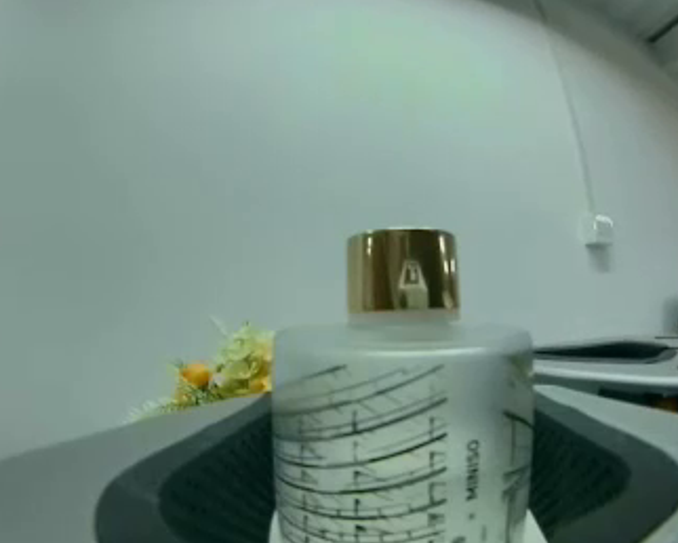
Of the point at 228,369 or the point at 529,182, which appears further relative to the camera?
the point at 529,182

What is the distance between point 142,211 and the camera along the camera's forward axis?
56.5 centimetres

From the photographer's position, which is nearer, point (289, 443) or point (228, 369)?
point (289, 443)

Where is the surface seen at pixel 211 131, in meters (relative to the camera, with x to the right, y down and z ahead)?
(-0.264, -0.275, 0.602)

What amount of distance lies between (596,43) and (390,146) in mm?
1170

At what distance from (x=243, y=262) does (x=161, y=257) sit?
0.497 ft

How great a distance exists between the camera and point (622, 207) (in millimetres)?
715

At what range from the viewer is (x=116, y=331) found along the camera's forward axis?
1.755ft

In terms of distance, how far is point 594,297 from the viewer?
656 mm

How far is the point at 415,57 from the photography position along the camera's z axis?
692 millimetres

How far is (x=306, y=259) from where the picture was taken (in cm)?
59.6

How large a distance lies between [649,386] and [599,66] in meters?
1.397

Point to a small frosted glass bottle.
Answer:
[403, 472]

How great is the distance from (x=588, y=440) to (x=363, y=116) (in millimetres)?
708

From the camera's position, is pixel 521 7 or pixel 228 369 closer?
pixel 228 369

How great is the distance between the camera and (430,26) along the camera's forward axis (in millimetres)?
718

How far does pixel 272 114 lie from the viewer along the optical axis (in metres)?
0.622

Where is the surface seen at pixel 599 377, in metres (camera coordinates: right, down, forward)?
(0.113, 0.051, 0.109)
